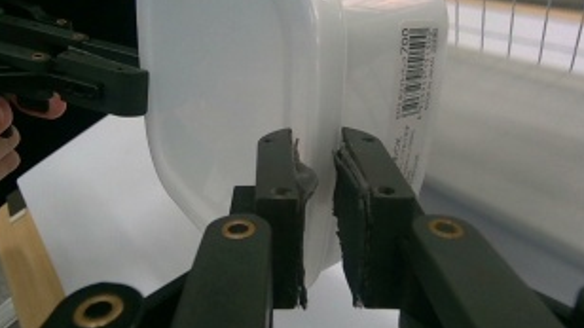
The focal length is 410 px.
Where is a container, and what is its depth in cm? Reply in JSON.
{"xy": [292, 25], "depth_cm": 11.4}
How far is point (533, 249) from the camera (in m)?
0.259
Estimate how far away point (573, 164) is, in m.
0.276
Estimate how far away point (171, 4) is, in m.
0.183
